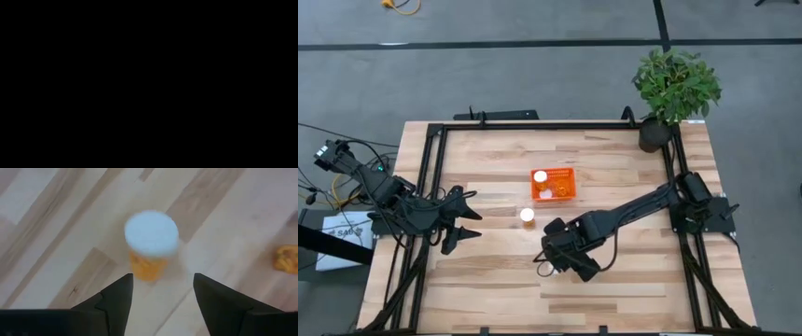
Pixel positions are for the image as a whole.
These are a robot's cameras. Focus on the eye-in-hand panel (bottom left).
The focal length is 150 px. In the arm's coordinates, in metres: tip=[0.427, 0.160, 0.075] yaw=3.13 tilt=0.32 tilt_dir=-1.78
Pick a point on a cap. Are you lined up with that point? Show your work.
Cap: pixel (151, 234)
Going straight down, the gripper lands at: (157, 269)
Error right in the picture ≈ -0.007 m
Error up in the picture ≈ 0.034 m
Picture right, in the arm's axes = (cos(yaw), sin(yaw)) = (cos(3.13), sin(3.13)) = (-1.000, 0.012)
Picture up, in the arm's axes = (-sin(yaw), cos(yaw)) = (-0.012, -1.000)
Move = error right * picture right + error up * picture up = -0.007 * (-1.000, 0.012) + 0.034 * (-0.012, -1.000) = (0.007, -0.034) m
New position = tip + move = (0.427, 0.160) + (0.007, -0.034) = (0.434, 0.126) m
Length of the move = sqrt(0.007^2 + (-0.034)^2) = 0.035 m
Lined up (within 0.02 m)? 0.035 >= 0.02, so no
